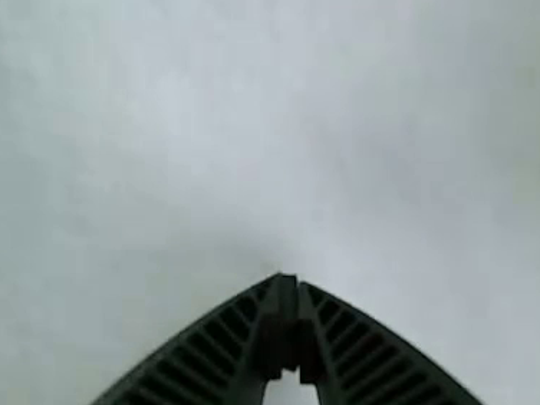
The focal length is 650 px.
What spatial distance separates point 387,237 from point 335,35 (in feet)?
0.144

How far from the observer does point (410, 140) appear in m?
0.133

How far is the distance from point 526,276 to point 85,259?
0.316 feet

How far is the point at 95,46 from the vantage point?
14.7 centimetres

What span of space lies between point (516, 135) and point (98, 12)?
9.3 centimetres

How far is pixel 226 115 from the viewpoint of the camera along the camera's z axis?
14.1 centimetres

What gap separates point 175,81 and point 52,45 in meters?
0.029

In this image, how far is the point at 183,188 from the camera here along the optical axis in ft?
0.474

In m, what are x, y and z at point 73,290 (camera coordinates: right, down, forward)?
(-0.044, 0.020, 0.151)

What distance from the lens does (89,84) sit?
0.148 meters

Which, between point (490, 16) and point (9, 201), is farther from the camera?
point (9, 201)

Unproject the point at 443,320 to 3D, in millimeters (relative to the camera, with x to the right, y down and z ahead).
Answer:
(36, 25, 134)

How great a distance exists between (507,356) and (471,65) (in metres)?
0.061

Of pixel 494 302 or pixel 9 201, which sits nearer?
pixel 494 302

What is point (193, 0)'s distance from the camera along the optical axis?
14.1 centimetres

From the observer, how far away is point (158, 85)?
0.473 feet

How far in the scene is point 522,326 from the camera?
131 millimetres

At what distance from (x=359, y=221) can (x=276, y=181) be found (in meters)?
0.020

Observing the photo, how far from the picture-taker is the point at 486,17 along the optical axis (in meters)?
0.129

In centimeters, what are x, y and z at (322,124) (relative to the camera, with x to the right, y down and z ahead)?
(1.1, -1.7, 13.7)
